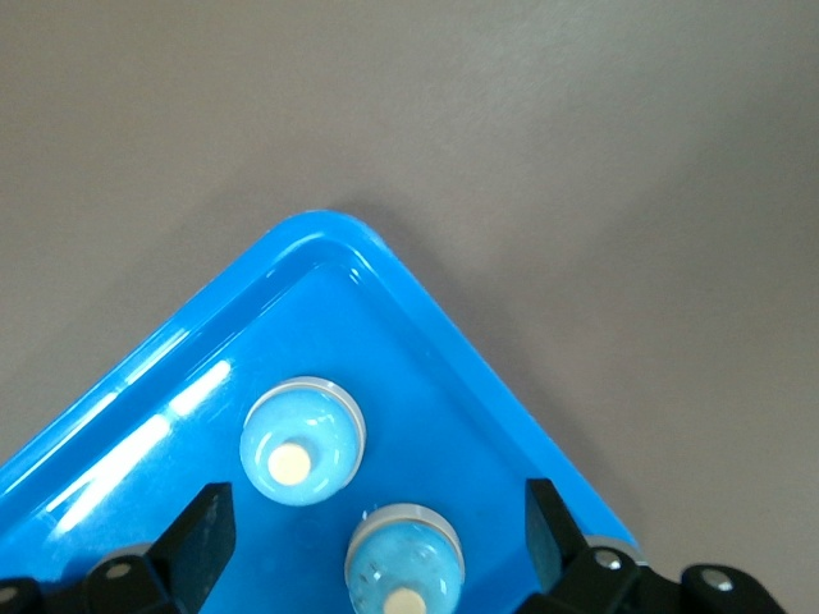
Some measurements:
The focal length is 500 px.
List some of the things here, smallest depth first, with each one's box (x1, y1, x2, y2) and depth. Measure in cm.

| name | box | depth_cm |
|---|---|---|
| blue round bottle | [239, 376, 366, 505] | 23.4 |
| blue round bottle | [346, 504, 465, 614] | 24.6 |
| blue plastic tray | [0, 212, 633, 614] | 26.4 |

